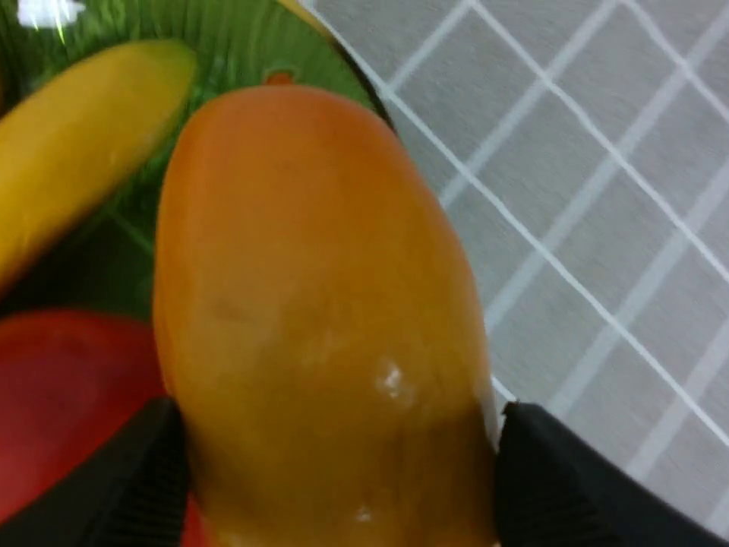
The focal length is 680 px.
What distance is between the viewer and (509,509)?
0.364ft

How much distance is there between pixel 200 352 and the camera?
9.7 centimetres

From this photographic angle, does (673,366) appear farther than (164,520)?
Yes

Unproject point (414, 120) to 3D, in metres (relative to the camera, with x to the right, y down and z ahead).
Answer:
(0.015, -0.046, 0.209)

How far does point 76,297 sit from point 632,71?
187 mm

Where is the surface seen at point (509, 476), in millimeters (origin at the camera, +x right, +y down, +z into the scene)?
(23, 32, 111)

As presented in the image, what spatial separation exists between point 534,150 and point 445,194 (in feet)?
0.11

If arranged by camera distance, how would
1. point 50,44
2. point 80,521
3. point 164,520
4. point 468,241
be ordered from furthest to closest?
1. point 468,241
2. point 50,44
3. point 164,520
4. point 80,521

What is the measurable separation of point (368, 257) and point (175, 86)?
8.9 cm

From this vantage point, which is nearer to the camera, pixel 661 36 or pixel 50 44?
pixel 50 44

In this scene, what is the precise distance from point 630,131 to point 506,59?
48 millimetres

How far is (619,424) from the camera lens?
0.22 m

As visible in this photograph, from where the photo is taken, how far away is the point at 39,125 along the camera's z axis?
0.480ft

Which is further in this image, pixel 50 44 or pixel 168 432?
pixel 50 44

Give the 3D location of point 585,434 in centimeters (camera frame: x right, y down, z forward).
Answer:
(6.9, 5.1, 21.9)

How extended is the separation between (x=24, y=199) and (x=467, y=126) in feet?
0.42

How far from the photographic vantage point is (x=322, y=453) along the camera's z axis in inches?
3.73

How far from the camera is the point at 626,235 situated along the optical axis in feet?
0.74

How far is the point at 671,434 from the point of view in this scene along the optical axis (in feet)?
0.74

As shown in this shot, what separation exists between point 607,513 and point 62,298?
0.14 m

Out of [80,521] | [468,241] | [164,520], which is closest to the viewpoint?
[80,521]

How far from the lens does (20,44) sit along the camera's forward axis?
0.542ft

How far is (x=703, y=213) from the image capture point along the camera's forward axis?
0.768 ft
